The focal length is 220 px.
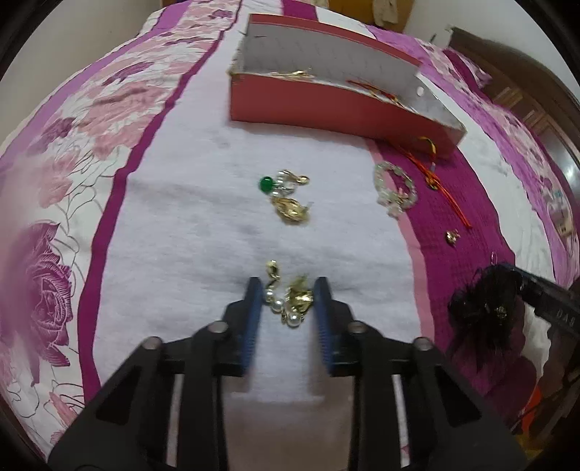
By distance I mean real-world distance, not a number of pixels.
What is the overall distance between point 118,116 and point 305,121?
8.00 inches

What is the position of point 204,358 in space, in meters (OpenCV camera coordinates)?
(-0.027, 0.042, 0.061)

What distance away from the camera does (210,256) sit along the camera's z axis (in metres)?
0.113

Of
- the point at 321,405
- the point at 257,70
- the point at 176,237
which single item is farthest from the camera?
the point at 257,70

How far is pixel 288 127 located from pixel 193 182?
0.320ft

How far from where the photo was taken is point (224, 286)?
4.20 inches

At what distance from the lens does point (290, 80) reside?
0.143 meters

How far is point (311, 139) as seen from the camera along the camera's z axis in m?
0.177

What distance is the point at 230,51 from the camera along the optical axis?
28.6 cm

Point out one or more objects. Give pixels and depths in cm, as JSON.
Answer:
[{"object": "red box", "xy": [326, 105], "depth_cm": 16.3}]

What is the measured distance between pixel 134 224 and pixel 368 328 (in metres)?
0.136

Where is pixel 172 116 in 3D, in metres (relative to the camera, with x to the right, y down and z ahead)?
(-0.108, -0.109, 0.172)

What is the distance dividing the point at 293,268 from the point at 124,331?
9.9 cm

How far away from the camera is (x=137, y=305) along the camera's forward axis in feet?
0.303

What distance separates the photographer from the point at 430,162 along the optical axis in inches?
7.96

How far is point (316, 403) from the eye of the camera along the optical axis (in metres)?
0.085

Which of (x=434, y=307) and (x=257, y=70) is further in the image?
(x=257, y=70)

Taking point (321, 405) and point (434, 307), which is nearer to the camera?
point (321, 405)
